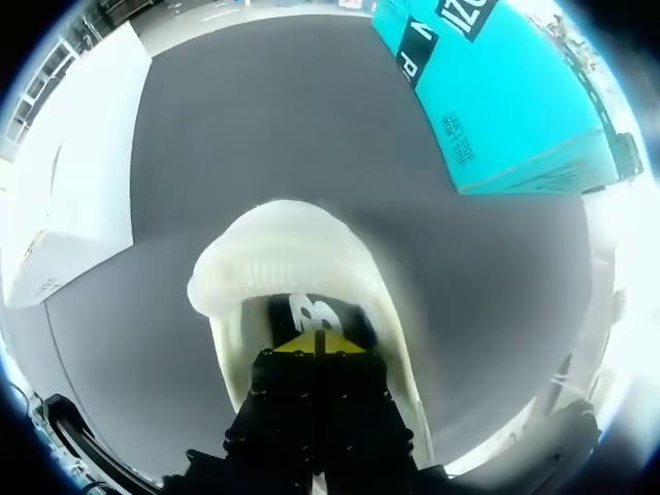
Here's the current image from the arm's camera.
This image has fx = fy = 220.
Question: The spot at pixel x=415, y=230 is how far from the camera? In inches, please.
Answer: About 6.5 in.

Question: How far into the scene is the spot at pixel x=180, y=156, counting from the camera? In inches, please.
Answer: About 5.9 in.

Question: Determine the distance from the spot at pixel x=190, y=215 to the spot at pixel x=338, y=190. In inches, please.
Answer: About 4.7 in.

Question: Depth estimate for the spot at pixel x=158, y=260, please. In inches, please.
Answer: About 5.7 in.

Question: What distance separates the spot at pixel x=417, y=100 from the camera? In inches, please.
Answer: About 6.8 in.

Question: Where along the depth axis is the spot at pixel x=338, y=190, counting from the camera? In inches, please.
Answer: About 6.3 in.

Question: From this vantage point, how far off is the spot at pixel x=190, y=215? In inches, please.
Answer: About 5.9 in.

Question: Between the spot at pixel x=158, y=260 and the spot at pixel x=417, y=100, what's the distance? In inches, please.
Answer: About 11.4 in.

